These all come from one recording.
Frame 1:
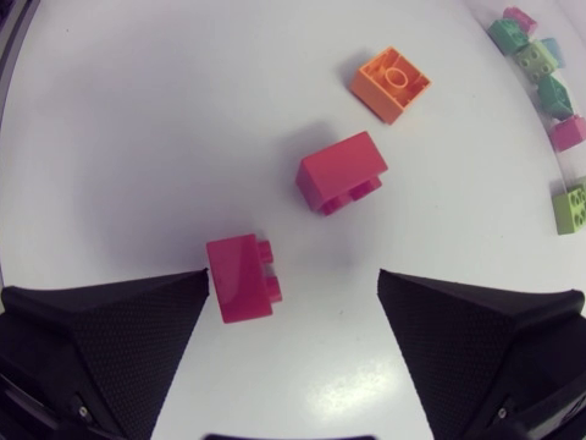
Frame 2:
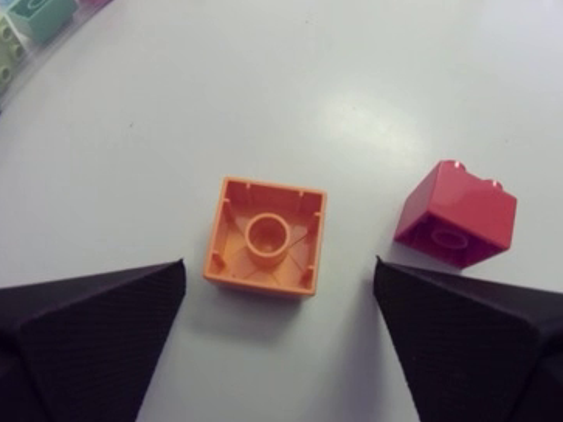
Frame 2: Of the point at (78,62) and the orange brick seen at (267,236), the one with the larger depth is the point at (78,62).
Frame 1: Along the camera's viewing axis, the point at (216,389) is 4.8in out.
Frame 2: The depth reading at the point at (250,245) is 3.9in.
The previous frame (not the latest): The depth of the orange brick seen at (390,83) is 4.9in.
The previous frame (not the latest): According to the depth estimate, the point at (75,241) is 4.9in from the camera.
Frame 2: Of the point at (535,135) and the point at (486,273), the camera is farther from the point at (535,135).
